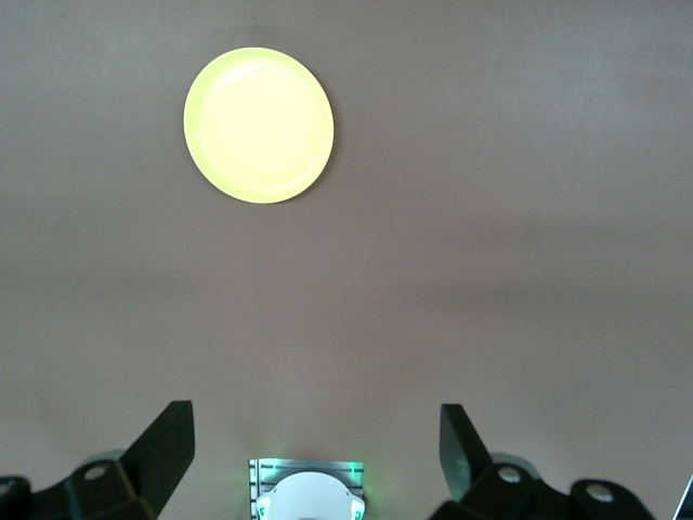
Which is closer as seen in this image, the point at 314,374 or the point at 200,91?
the point at 200,91

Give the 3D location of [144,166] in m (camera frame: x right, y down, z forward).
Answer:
(-0.270, -0.126, 0.549)

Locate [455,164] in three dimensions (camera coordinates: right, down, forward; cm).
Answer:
(14.0, -12.8, 55.1)

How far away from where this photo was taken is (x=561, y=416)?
0.68 meters

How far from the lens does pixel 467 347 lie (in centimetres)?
64.1

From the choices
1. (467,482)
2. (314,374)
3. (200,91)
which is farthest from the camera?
(314,374)

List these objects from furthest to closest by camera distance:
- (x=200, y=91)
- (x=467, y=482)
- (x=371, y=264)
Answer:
(x=371, y=264) > (x=200, y=91) > (x=467, y=482)

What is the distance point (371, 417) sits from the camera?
0.68 metres

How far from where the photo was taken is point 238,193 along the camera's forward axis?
55.2 cm

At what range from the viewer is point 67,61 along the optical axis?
0.51 meters

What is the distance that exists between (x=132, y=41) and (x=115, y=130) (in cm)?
11.0

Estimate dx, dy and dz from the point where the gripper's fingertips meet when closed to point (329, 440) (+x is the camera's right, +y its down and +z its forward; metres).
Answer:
(-0.022, 0.238, 0.533)

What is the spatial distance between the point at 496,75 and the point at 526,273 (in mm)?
273

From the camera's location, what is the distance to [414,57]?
0.51m

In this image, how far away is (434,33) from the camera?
500 millimetres

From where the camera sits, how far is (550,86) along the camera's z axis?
521 millimetres

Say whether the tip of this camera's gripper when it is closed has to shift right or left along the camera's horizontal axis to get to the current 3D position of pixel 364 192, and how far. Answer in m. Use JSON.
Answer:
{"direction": "right", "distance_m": 0.031}

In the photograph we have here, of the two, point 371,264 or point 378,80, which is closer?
point 378,80

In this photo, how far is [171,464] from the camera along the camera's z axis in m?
0.13

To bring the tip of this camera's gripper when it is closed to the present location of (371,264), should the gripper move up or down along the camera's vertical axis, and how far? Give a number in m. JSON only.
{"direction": "up", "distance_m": 0.055}

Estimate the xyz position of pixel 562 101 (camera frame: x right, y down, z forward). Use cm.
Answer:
(27.0, -20.3, 52.7)

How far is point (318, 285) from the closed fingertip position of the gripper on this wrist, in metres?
0.44

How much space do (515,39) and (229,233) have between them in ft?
1.45

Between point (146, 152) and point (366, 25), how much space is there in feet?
1.05

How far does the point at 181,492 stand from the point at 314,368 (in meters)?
0.35

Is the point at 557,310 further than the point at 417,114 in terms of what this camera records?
Yes

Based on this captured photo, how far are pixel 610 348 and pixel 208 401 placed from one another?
25.07 inches
